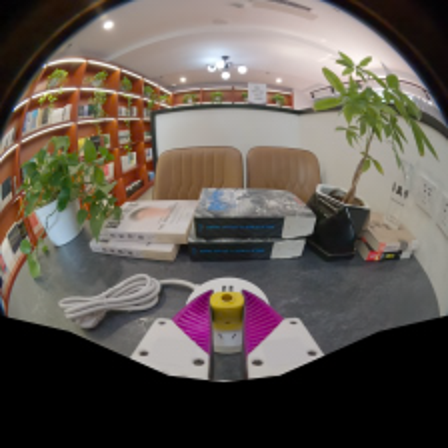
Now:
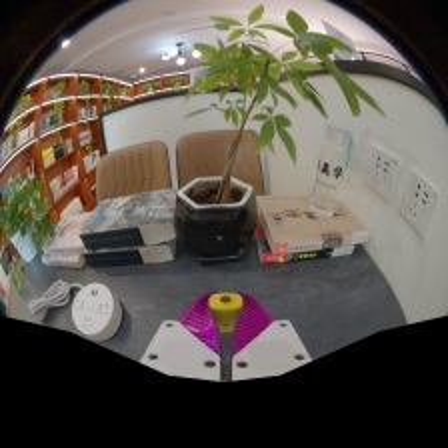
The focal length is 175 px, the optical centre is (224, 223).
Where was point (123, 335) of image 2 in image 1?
hidden
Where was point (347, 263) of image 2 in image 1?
[407, 263]
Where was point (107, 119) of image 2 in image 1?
[159, 118]
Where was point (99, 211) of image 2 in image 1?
[209, 197]
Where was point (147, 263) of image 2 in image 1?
[273, 258]
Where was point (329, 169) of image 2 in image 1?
[401, 191]
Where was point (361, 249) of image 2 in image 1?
[413, 254]
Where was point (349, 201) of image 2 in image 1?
[403, 218]
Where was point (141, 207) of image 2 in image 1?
[269, 200]
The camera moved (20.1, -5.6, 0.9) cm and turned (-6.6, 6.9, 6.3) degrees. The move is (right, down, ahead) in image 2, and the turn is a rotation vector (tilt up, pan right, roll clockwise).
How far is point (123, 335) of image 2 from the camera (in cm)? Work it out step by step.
Match in image 1: hidden, so can't triangulate
Depth ≈ 18.7 cm
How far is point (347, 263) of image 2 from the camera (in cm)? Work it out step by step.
Match in image 1: (407, 263)
Lens distortion: too large to triangulate
Depth ≈ 28.1 cm
